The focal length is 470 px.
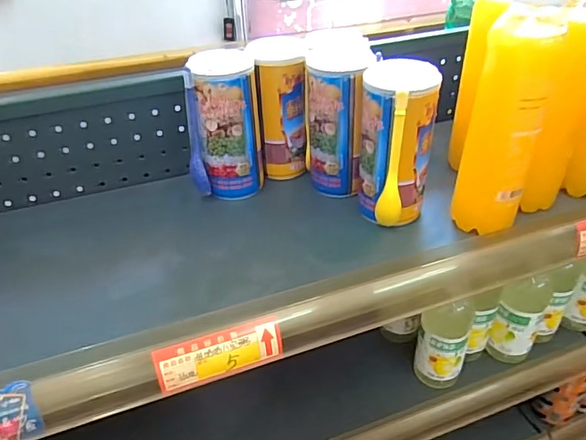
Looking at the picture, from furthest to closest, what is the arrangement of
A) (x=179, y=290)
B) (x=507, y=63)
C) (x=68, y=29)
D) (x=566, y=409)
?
1. (x=68, y=29)
2. (x=566, y=409)
3. (x=179, y=290)
4. (x=507, y=63)

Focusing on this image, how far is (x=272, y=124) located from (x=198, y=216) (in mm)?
127

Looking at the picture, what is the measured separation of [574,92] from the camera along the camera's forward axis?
16.95 inches

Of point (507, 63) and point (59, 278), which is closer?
point (507, 63)

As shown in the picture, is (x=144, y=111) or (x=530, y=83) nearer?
(x=530, y=83)

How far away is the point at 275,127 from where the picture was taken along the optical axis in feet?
1.693

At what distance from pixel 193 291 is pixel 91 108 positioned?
0.242m

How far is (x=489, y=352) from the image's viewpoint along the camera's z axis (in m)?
0.632

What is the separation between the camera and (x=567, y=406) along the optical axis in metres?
0.781

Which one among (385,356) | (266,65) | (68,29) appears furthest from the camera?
(68,29)

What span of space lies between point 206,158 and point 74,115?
14.8cm

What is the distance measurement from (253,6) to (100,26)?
57.3 centimetres

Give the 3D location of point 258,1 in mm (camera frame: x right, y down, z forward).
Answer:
(-129, -808, 1759)

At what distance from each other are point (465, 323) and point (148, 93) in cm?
43.8

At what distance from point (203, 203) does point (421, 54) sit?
1.153ft

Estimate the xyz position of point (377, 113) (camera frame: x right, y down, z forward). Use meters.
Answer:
(0.073, -0.092, 0.409)

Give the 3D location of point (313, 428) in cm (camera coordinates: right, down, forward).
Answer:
(2.8, 27.9, 63.1)

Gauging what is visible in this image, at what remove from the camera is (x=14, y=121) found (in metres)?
0.485

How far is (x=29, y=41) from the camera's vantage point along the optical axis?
66.74 inches

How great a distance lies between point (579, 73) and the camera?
1.366 ft

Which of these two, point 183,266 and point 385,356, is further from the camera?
point 385,356

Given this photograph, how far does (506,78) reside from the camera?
36.6 centimetres

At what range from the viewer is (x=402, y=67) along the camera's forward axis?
0.413 metres
